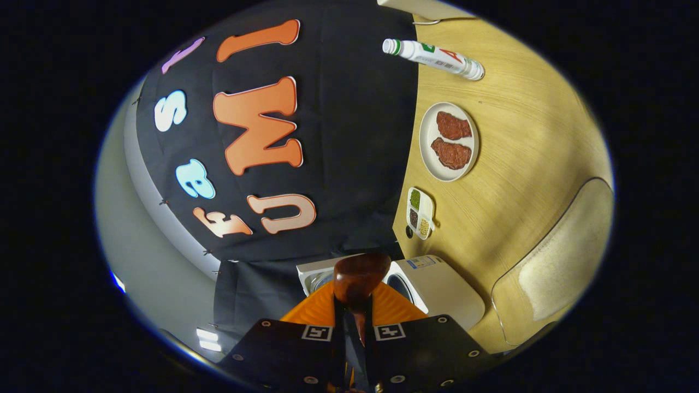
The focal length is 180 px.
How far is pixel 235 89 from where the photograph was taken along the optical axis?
351 mm

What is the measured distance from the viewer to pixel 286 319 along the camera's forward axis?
0.071 meters

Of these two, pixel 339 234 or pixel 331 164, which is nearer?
pixel 331 164

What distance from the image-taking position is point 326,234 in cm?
97.0

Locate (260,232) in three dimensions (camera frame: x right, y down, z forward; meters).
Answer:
(-0.499, 0.204, 0.856)

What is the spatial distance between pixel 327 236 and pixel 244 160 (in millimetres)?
642

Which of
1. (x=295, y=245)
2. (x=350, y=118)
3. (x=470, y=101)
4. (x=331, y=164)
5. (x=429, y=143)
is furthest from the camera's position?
(x=295, y=245)

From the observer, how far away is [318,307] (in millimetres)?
88

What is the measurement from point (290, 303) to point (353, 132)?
1.007 metres

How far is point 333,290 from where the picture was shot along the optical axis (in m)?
0.109

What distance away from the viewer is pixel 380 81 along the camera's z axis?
428 mm

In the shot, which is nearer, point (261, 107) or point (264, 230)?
point (261, 107)

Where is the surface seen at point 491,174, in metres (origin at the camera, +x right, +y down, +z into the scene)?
(0.267, -0.055, 0.254)

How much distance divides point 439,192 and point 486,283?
1.003ft

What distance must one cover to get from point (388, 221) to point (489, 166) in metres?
0.742

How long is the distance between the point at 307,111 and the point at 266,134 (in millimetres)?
161

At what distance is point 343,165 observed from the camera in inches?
25.43

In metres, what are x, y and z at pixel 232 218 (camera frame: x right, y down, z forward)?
(-0.609, 0.108, 0.745)

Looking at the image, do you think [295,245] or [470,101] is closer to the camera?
[470,101]

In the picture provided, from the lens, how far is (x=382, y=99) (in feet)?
1.572

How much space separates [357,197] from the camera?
784 mm

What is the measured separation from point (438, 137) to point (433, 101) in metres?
0.126

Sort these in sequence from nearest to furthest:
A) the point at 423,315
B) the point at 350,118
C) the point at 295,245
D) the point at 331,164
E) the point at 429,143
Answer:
the point at 423,315 → the point at 429,143 → the point at 350,118 → the point at 331,164 → the point at 295,245
